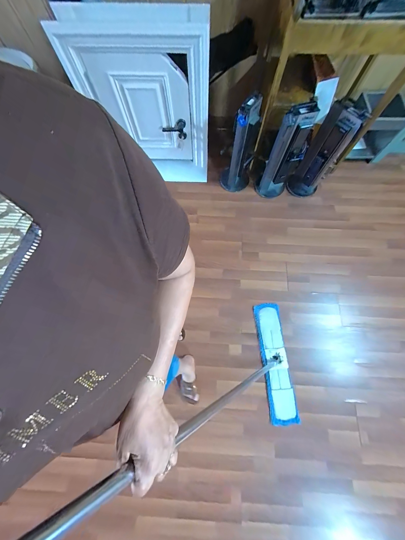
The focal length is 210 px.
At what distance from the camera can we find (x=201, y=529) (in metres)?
0.94

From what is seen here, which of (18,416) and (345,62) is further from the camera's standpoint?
(345,62)

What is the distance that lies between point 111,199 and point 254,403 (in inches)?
49.43

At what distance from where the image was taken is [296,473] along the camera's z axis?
3.257 ft

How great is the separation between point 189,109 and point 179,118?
78 mm

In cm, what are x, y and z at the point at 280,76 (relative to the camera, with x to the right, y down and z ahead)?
(43.0, -107.6, 115.2)

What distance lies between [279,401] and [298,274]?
2.359 ft

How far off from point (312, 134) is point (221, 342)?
1354 mm

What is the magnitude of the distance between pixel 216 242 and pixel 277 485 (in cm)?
127.8

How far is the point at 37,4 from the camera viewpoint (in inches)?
42.04

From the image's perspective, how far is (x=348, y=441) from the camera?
1.01m

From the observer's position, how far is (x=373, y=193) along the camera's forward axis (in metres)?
1.41

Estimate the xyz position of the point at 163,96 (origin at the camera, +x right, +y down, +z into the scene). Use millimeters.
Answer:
(-210, -943, 1127)

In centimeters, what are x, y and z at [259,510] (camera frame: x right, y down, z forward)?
(26.3, 110.1, 95.1)

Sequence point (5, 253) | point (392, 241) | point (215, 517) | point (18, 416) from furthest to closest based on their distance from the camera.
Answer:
point (392, 241), point (215, 517), point (18, 416), point (5, 253)

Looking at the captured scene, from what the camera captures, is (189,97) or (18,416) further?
(189,97)

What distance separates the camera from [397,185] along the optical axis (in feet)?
4.69

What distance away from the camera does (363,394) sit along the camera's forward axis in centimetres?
106.7

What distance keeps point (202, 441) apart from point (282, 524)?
468mm

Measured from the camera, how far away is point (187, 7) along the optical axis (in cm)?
81.6

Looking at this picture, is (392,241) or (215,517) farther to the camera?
(392,241)

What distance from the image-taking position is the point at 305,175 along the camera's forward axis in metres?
1.34

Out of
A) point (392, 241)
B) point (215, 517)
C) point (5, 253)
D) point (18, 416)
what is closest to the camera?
point (5, 253)
